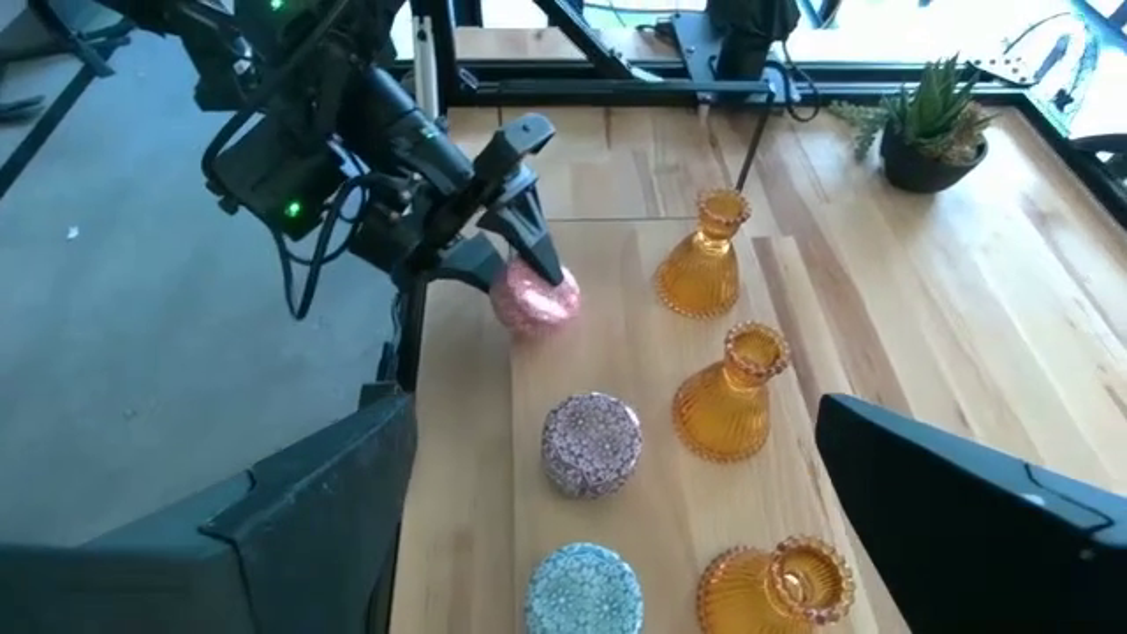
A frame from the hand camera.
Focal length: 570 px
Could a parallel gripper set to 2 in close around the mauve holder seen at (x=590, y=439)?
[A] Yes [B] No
B
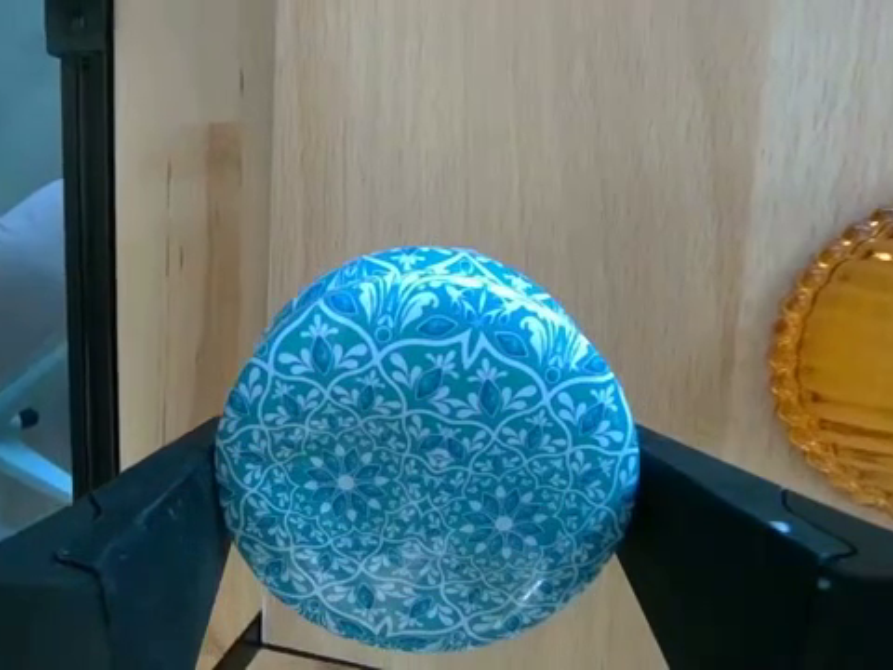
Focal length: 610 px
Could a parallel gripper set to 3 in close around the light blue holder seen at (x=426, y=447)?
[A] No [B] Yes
B
